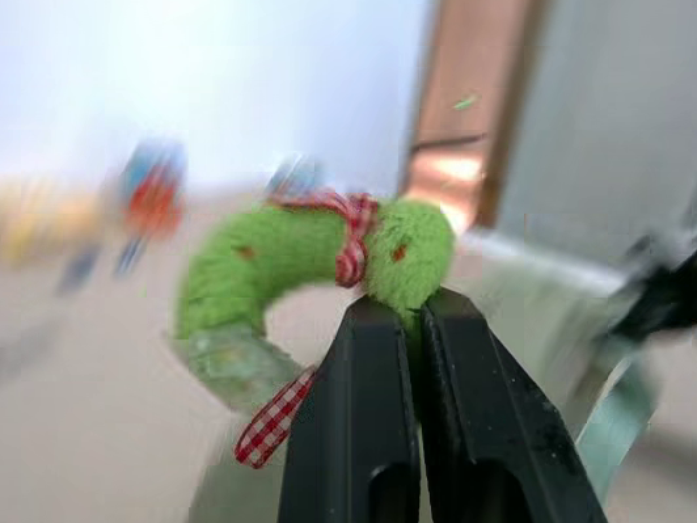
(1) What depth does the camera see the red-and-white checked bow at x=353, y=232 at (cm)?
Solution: 10.3
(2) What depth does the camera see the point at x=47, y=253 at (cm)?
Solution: 50.4
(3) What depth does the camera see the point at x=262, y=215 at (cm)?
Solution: 11.3
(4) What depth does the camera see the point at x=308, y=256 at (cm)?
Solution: 11.0
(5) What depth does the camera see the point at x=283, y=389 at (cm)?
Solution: 11.0
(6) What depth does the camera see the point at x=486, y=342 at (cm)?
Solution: 7.2
